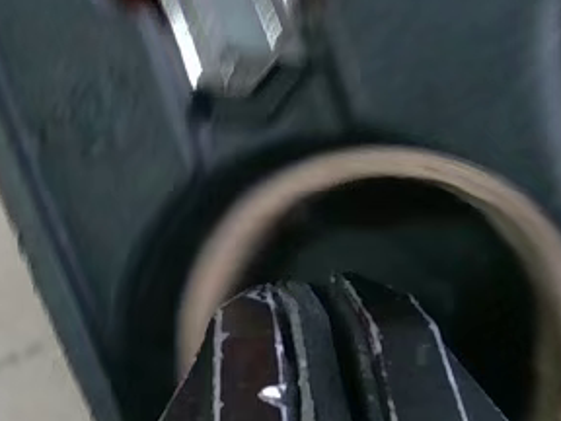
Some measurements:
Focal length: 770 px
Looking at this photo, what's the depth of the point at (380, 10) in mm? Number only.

111

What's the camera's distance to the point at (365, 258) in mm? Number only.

103

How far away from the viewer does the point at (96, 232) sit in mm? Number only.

105

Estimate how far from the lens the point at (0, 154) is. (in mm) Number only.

102

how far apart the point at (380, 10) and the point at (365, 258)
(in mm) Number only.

35

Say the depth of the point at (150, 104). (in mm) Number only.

105

